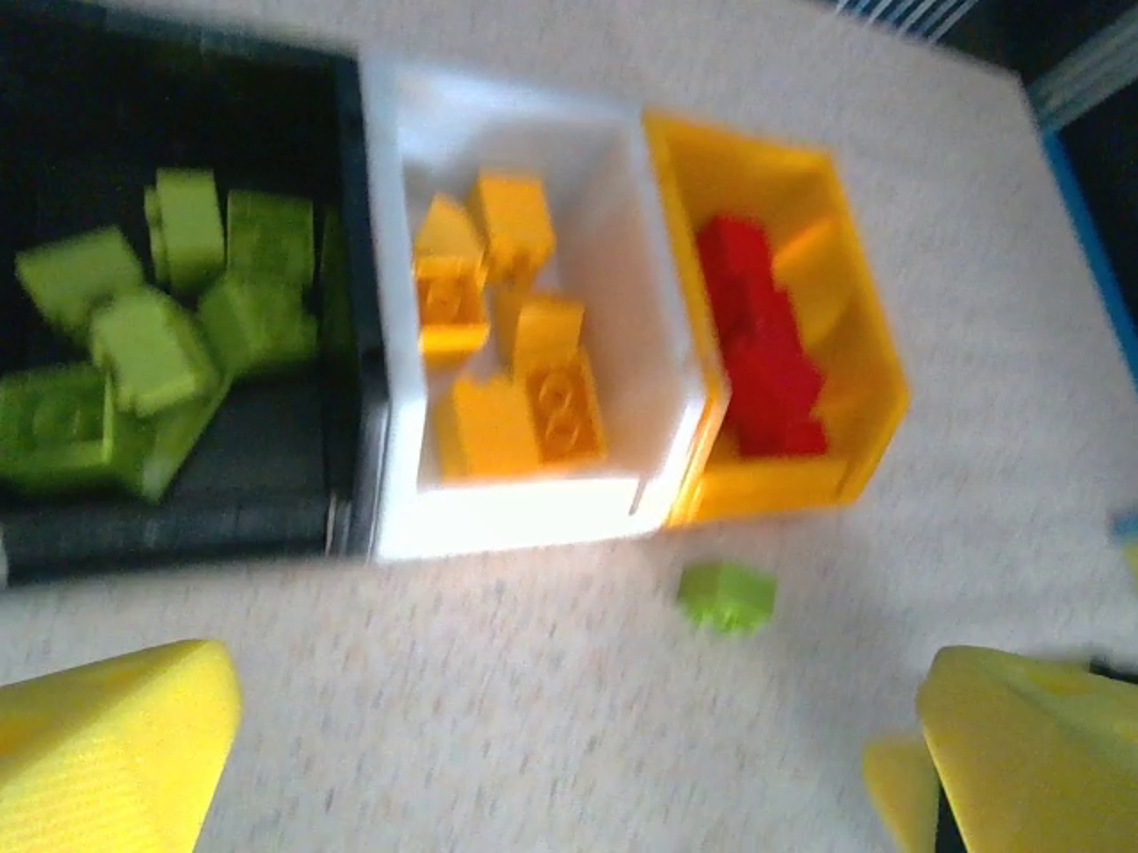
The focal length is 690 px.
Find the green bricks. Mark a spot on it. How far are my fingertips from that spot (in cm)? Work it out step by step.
Where the fingertips would meet: at (578, 679), depth ≈ 9.3 cm
Green bricks: at (162, 340), depth ≈ 22.4 cm
Ahead = object depth - fingertip depth = 22.4 - 9.3 = 13.1 cm
Right of the fingertips ≈ -13.4 cm
Down from the fingertips ≈ -6.2 cm
Straight-line distance = √(ahead² + right² + down²) = √(13.1² + (-13.4)² + (-6.2)²) = 19.7 cm
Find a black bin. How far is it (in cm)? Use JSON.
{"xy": [180, 535], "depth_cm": 21.4}
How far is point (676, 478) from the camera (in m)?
0.284
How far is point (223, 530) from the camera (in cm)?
21.9
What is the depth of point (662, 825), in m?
0.287
